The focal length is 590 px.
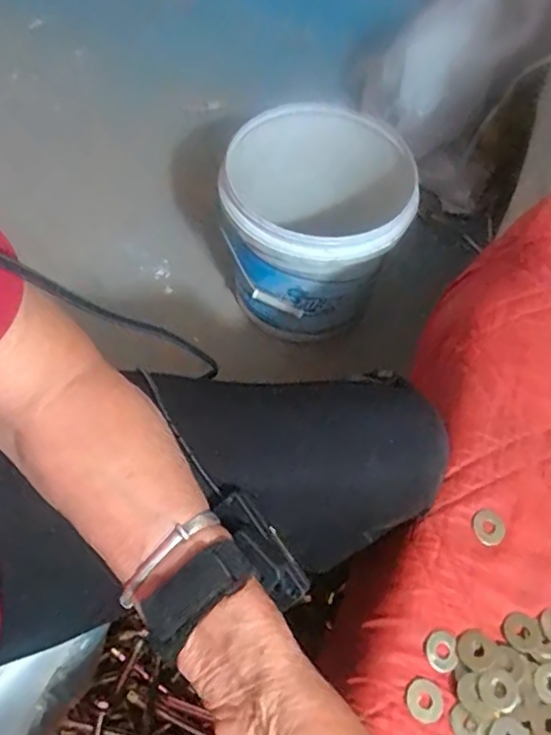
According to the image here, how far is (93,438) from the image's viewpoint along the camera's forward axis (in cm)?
32.9

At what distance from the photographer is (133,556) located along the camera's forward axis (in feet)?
1.029

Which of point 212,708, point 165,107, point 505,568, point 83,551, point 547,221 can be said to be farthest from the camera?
point 165,107

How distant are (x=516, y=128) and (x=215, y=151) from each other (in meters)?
0.544

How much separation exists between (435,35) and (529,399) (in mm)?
967

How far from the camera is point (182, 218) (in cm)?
119.4

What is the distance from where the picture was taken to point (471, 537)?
38.9 cm

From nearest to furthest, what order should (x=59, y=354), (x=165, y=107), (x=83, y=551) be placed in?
(x=59, y=354), (x=83, y=551), (x=165, y=107)

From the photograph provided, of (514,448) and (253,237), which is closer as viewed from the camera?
(514,448)

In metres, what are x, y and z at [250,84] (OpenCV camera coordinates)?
(-0.058, -0.661, 1.371)

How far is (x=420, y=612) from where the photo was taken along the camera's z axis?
1.206 feet

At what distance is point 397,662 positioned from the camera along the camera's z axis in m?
0.354

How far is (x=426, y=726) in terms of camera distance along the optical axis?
338 millimetres

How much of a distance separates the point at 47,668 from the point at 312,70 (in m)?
1.274

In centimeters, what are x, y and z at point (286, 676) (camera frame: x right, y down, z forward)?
(0.5, 14.0, 27.2)

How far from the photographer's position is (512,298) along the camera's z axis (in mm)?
482

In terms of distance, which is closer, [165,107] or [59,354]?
[59,354]

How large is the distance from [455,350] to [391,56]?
947 mm

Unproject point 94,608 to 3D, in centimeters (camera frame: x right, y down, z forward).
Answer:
(-13.4, 17.8, 44.3)

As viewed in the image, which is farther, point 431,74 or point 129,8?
point 129,8

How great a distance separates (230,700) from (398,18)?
1.302 m

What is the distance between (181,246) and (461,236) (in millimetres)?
544

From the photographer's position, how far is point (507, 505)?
1.312ft
